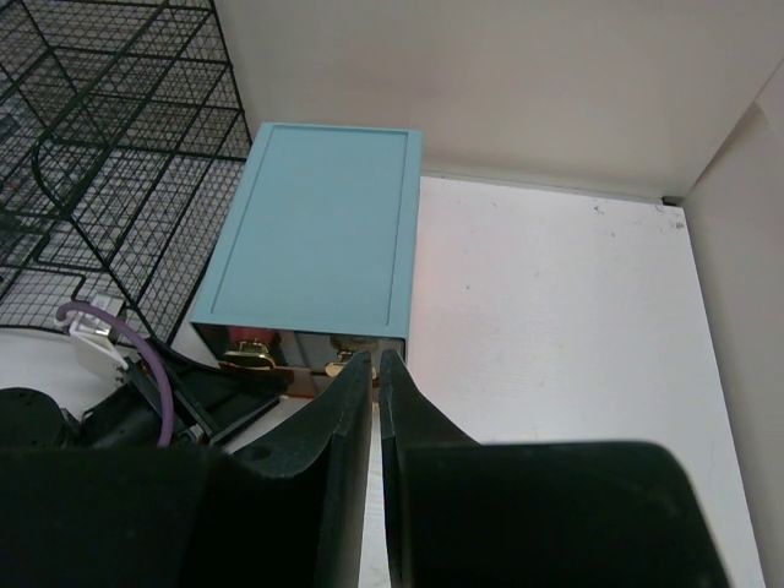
- Does the teal box fit in 40 centimetres of space side to side? (Y/N)
- Y
